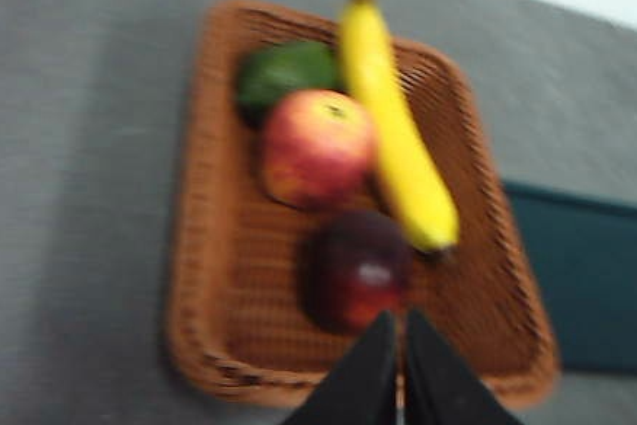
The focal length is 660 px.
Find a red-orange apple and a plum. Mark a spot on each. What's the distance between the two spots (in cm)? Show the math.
Red-orange apple: at (313, 144), depth ≈ 37.1 cm
Plum: at (357, 268), depth ≈ 33.2 cm
Difference in the image plane ≈ 6.9 cm
Depth difference = 37.1 - 33.2 = 3.9 cm
Distance = √(difference in the image plane² + depth difference²) = √(6.9² + 3.9²) = 7.9 cm
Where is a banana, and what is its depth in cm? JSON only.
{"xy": [393, 118], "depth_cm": 44.0}
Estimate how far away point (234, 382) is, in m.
0.272
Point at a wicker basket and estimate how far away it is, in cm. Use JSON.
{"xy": [215, 360], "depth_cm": 27.1}
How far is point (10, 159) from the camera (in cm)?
37.0
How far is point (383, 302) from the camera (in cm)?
33.6
